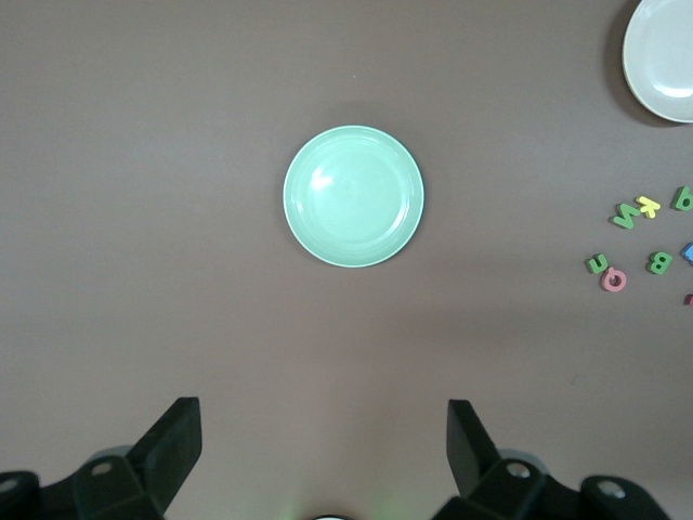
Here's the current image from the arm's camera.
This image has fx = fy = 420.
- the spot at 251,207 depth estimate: 629 millimeters
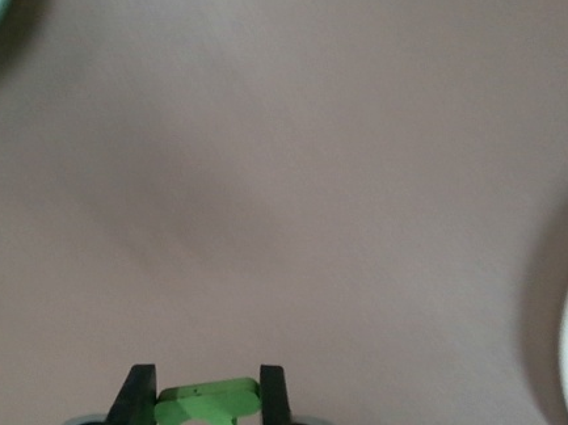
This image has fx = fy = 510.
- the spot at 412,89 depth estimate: 262 millimeters
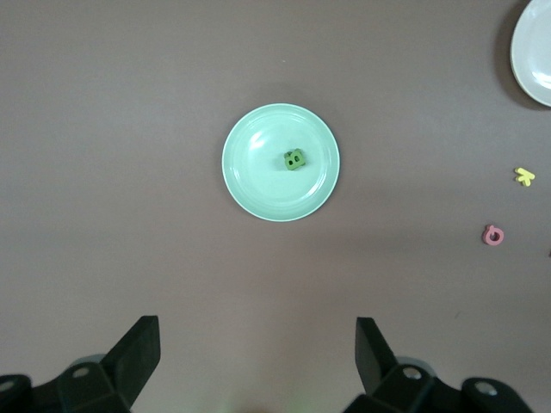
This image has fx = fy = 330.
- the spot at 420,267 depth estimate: 624 millimeters
